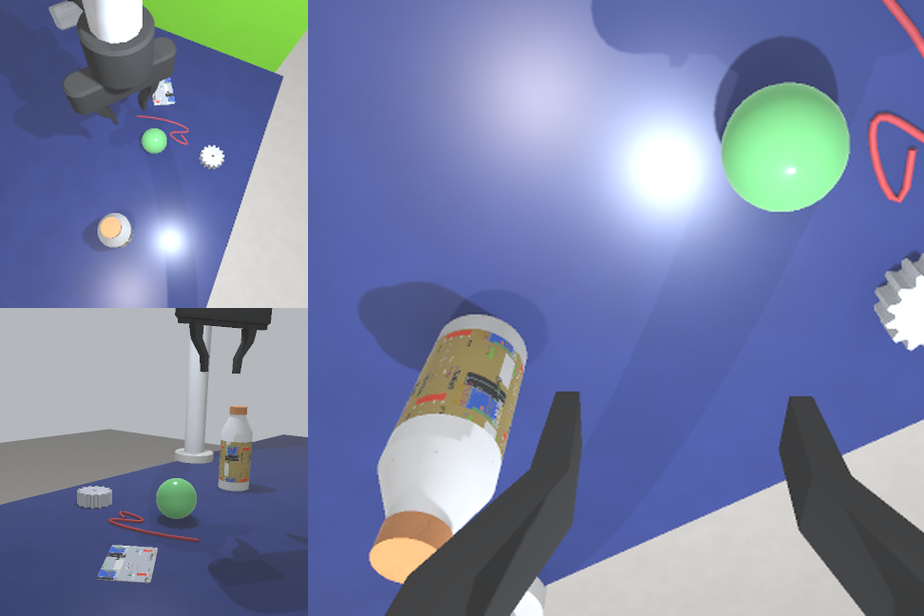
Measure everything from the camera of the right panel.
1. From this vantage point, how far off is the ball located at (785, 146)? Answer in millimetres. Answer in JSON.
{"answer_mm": 243}
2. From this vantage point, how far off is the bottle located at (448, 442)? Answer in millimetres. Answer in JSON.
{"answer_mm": 268}
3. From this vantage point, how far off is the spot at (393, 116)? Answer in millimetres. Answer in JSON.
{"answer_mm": 295}
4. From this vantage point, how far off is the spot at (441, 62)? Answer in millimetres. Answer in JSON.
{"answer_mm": 281}
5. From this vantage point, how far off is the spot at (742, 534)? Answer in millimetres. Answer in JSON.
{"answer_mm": 1596}
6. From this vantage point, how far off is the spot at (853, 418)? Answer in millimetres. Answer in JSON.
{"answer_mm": 391}
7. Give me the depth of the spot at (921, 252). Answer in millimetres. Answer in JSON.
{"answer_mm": 327}
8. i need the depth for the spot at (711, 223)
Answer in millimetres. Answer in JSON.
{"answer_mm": 321}
